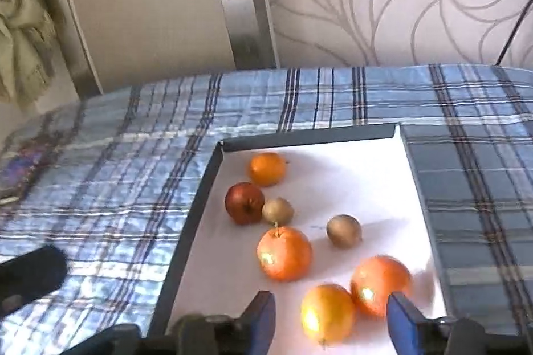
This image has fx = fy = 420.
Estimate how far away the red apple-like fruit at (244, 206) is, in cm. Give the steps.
Real span ≈ 3.6 cm
Opposite edges: (244, 182), (244, 224)
Span in the image = 224 − 182 = 42 px
Distance from the camera = focal length × real span ÷ span in the image = 420 × 3.6 ÷ 42 = 36.0 cm
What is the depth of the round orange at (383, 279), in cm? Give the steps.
Real span ≈ 3.7 cm
Opposite edges: (357, 304), (401, 263)
Span in the image = √((401 − 357)² + (304 − 263)²) = 60 px
Distance from the camera = focal length × real span ÷ span in the image = 420 × 3.7 ÷ 60 = 25.9 cm
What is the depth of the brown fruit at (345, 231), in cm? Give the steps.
Real span ≈ 2.6 cm
Opposite edges: (326, 231), (361, 231)
Span in the image = 361 − 326 = 35 px
Distance from the camera = focal length × real span ÷ span in the image = 420 × 2.6 ÷ 35 = 31.2 cm
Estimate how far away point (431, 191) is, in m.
0.37
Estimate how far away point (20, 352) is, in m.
0.26
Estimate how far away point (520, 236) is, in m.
0.32
